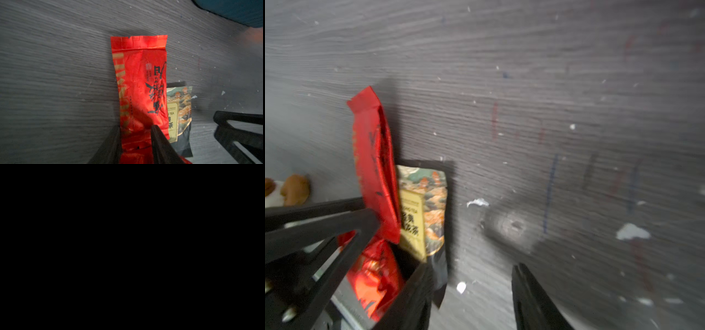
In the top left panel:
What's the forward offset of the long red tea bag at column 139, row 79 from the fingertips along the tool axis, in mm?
approx. 11 millimetres
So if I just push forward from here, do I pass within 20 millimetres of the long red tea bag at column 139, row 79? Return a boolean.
false
